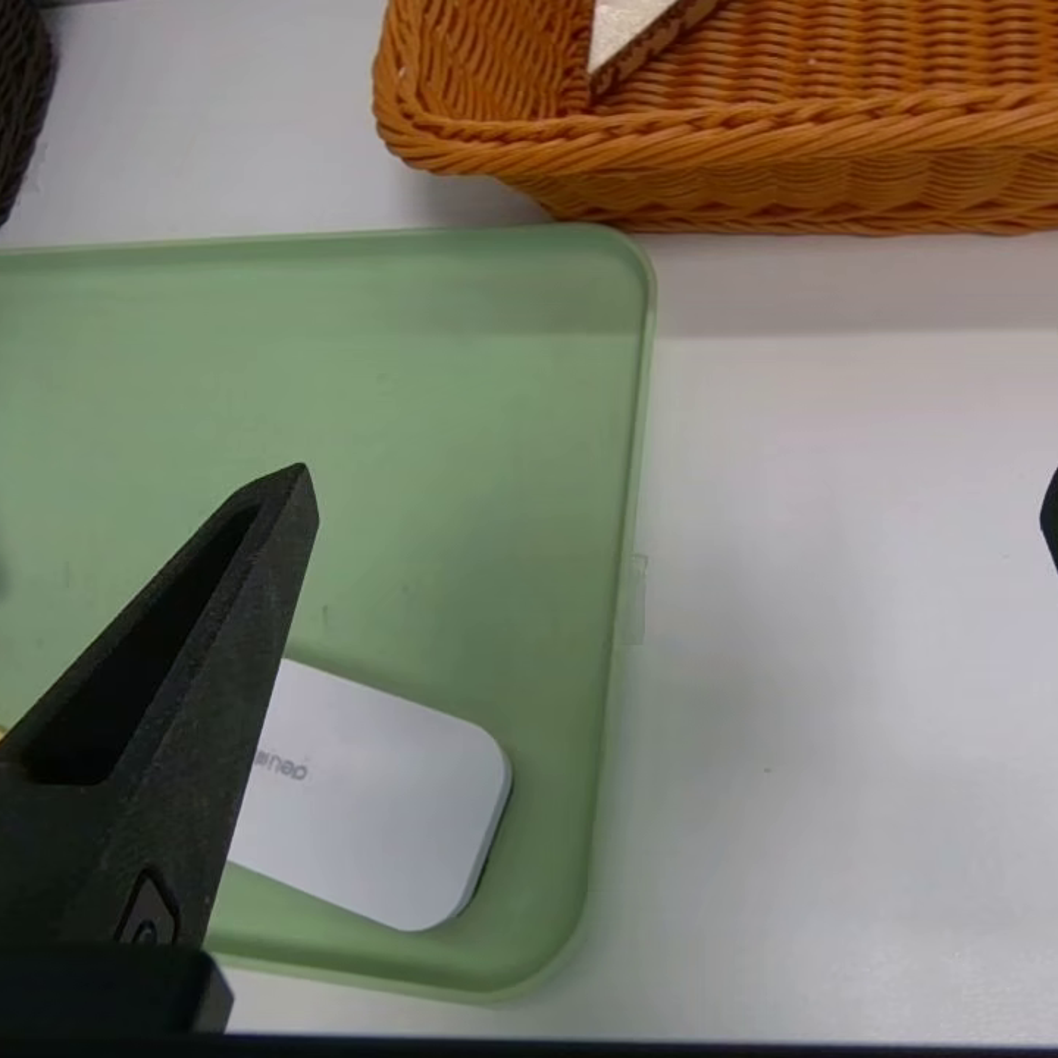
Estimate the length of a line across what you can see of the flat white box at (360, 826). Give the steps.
Physical size ≈ 6.0 cm
Endpoints: (333, 904), (406, 701)
Size in pixels = √((406 − 333)² + (904 − 701)²) = 216 px
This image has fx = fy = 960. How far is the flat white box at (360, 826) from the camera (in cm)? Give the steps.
Distance = focal length × physical size ÷ size in pixels = 960 × 6.0 ÷ 216 = 26.7 cm
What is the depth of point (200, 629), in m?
0.09
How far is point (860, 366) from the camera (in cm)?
33.3
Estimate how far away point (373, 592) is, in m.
0.34
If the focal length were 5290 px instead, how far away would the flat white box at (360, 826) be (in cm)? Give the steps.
Distance = focal length × physical size ÷ size in pixels = 5290 × 6.0 ÷ 216 = 146.9 cm
